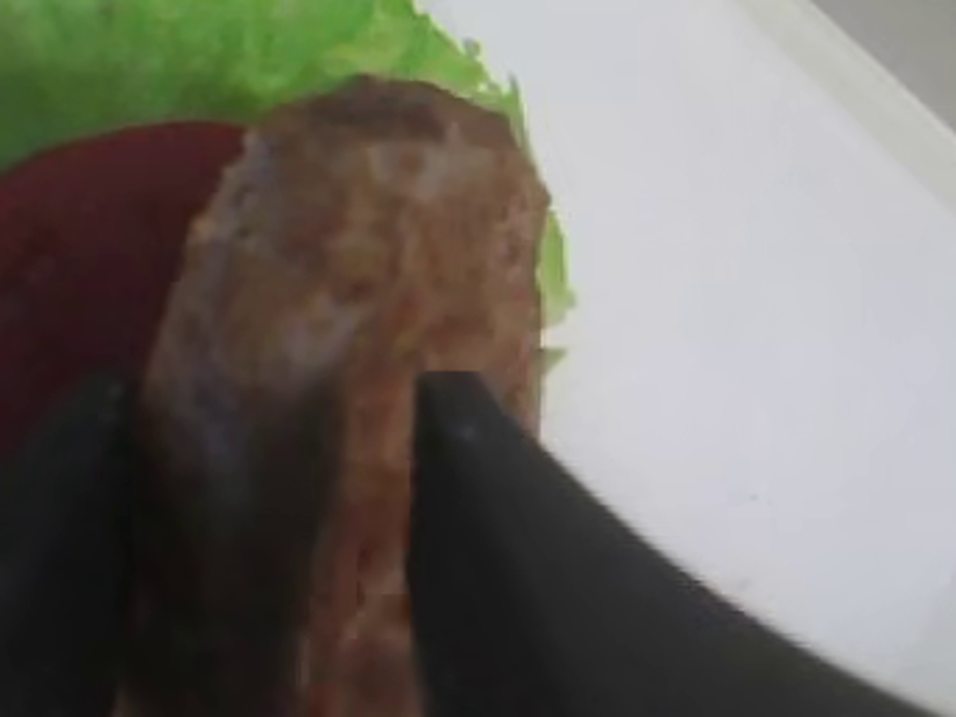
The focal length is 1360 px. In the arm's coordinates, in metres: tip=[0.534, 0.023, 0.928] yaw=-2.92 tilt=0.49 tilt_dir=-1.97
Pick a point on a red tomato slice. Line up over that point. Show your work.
Red tomato slice: pixel (37, 285)
Spot straight below the gripper: (278, 474)
Offset right in the image ≈ -0.014 m
Offset up in the image ≈ 0.014 m
Image right, in the arm's axes = (cos(yaw), sin(yaw)) = (cos(-2.92), sin(-2.92)) = (-0.976, -0.220)
Image up, in the arm's axes = (-sin(yaw), cos(yaw)) = (0.220, -0.976)
Move = offset right × image right + offset up × image up = -0.014 × (-0.976, -0.220) + 0.014 × (0.220, -0.976) = (0.017, -0.011) m
Goal = tip + move = (0.534, 0.023) + (0.017, -0.011) = (0.551, 0.012) m
Distance to move = √(0.017² + (-0.011)²) = 0.02025 m
Lined up before the move (within 0.02 m)? 0.02025 ≥ 0.02, so no
